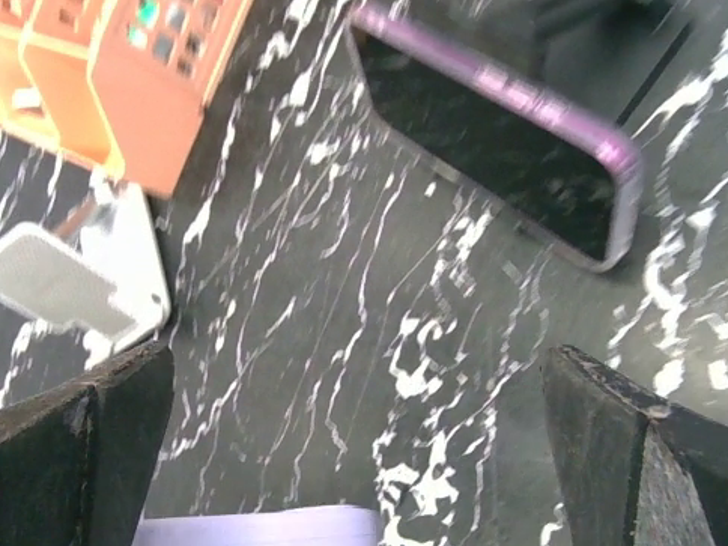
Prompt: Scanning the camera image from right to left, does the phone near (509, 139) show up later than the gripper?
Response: no

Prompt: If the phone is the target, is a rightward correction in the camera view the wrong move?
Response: no

